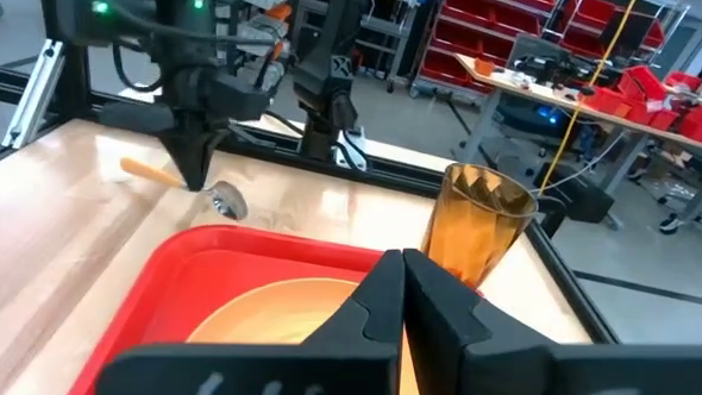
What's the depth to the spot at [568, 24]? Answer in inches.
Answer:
144.2 in
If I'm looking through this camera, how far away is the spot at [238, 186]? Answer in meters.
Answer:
0.521 m
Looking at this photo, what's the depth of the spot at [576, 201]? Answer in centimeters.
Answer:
263.9 cm
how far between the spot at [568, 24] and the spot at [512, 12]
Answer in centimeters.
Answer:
57.1 cm
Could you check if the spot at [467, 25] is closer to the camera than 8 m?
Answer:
Yep
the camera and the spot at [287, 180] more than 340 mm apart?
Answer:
Yep
